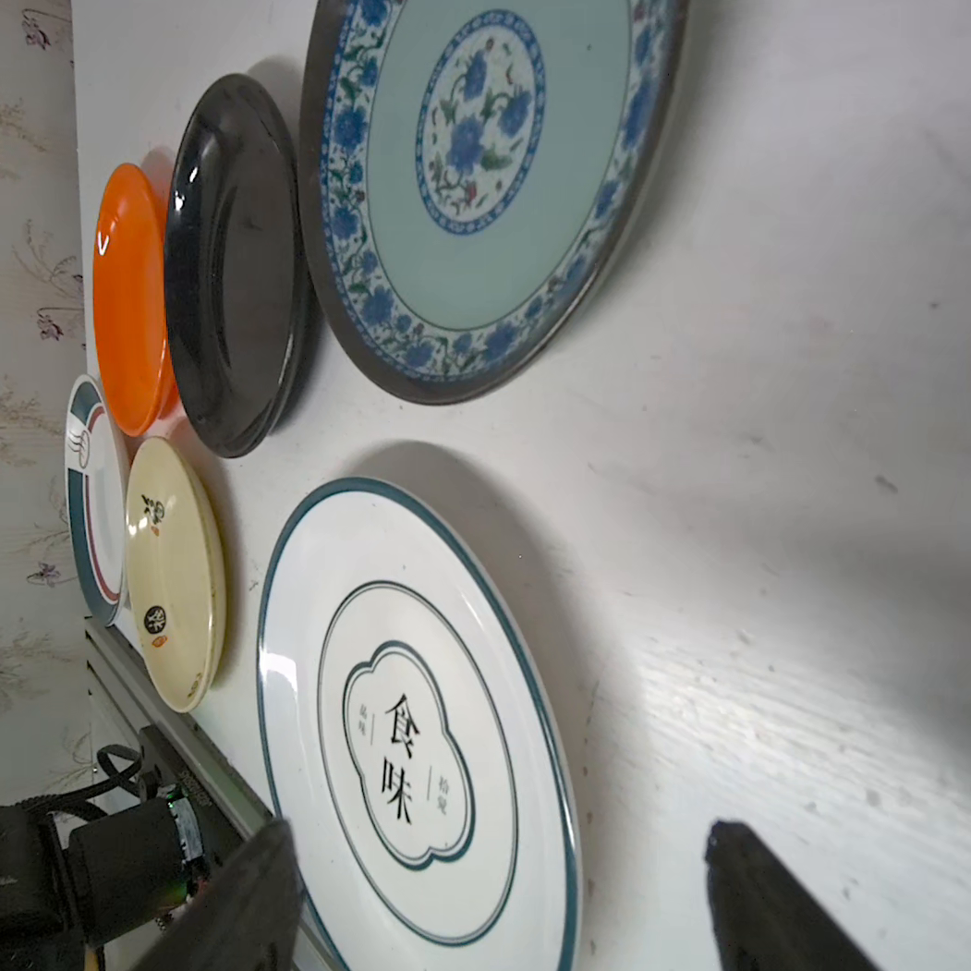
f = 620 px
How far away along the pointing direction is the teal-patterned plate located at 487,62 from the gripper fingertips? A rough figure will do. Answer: 14 centimeters
